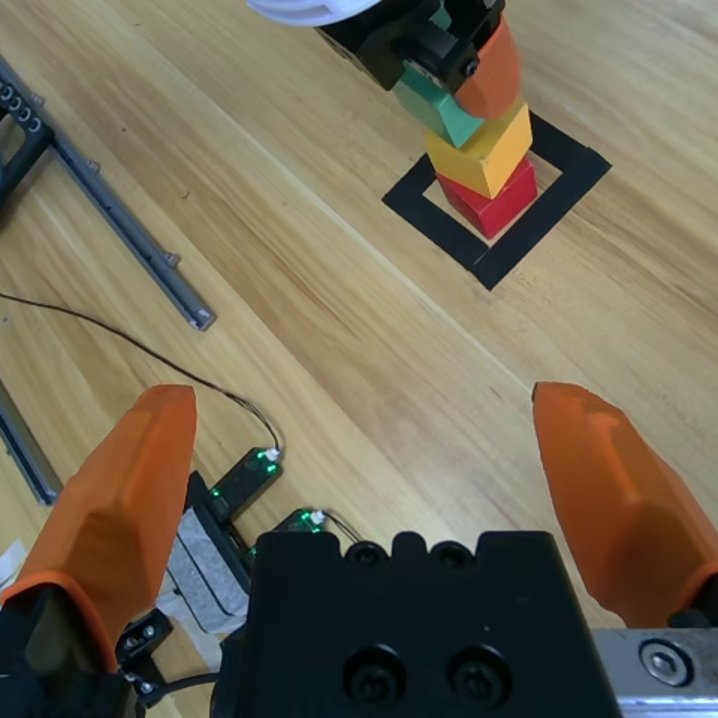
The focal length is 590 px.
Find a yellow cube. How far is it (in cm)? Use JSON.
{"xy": [486, 160], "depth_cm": 29.4}
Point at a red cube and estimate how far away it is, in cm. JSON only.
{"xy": [489, 216], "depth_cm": 34.5}
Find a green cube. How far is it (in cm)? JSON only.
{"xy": [421, 96], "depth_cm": 25.3}
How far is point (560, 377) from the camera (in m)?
0.338
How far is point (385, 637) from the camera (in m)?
0.071
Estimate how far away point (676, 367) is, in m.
0.316
